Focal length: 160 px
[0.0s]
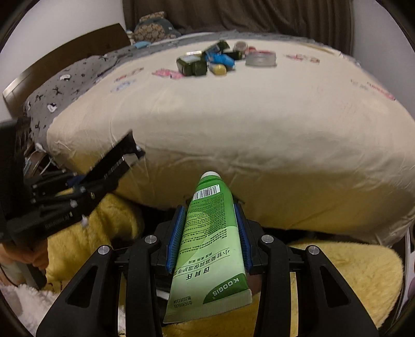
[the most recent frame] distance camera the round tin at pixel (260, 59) 242 mm
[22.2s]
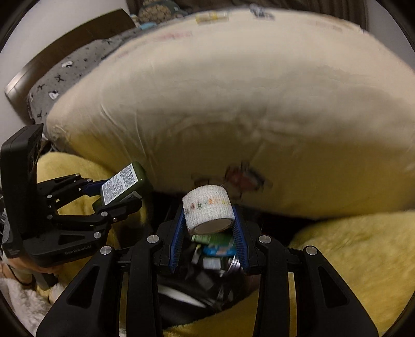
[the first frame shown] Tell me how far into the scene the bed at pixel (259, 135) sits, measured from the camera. 167 mm
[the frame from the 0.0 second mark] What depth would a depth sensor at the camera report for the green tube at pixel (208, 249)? 76 mm
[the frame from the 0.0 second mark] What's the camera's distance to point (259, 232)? 83 mm
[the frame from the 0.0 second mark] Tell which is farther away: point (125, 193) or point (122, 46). point (122, 46)
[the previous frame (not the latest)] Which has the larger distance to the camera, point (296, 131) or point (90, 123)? point (90, 123)
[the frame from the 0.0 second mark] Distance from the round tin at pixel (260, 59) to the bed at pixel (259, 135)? 197 mm
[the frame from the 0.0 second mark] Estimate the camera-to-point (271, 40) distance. 492 mm
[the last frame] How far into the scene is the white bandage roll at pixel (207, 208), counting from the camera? 99 mm
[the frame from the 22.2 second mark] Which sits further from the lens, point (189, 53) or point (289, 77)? point (189, 53)
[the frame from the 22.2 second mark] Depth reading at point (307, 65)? 85 mm
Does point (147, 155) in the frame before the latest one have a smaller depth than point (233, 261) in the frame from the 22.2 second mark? yep
